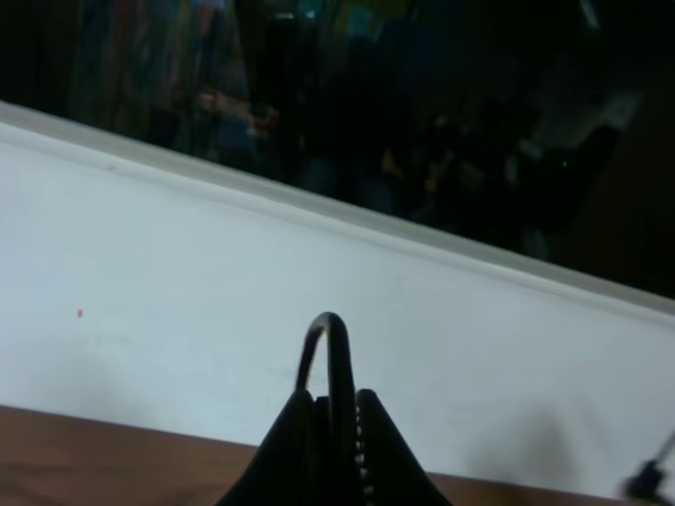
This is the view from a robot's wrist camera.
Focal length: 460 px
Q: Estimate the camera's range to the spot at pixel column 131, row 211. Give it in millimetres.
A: That's 499 millimetres.
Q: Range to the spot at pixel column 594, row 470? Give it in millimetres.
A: It's 796 millimetres away.
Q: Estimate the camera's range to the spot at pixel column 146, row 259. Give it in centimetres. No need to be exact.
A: 53 centimetres from the camera.
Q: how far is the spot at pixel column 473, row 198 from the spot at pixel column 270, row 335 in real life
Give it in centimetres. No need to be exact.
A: Around 48 centimetres, point to point.
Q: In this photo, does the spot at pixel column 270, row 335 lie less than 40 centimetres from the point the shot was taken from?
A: no
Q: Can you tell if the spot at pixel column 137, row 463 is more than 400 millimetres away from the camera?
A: yes
